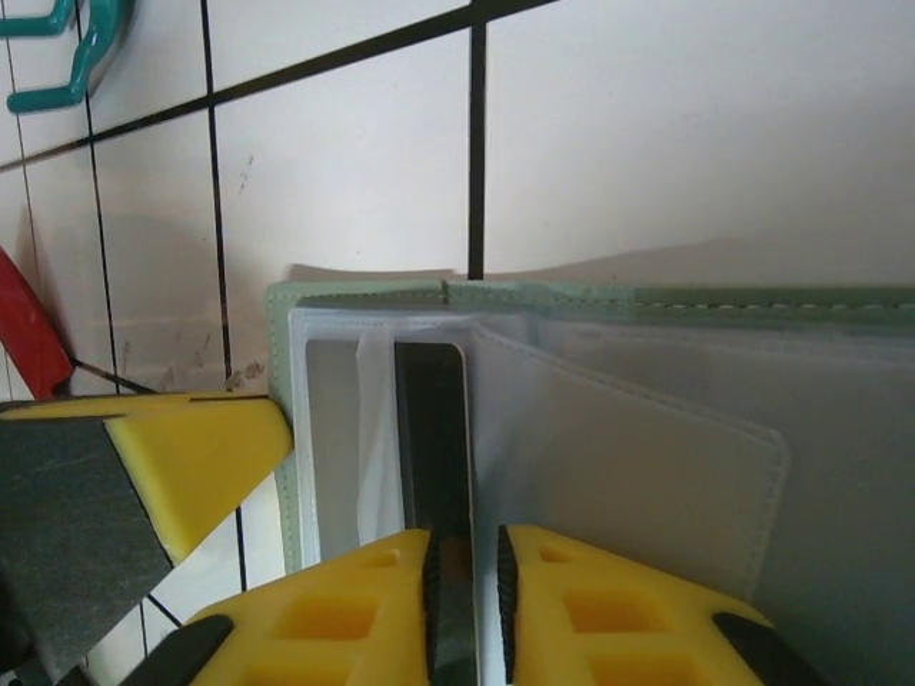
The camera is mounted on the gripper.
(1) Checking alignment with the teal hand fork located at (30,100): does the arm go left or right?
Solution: left
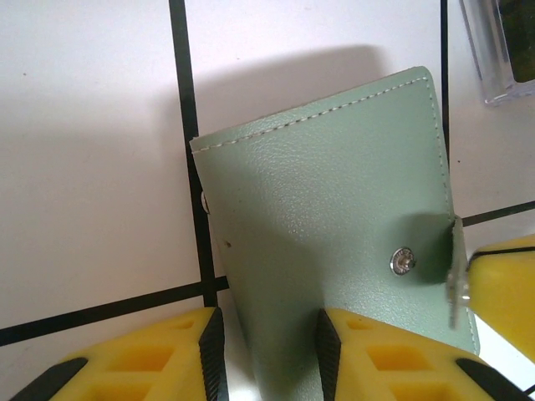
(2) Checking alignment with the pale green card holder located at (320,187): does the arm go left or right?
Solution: right
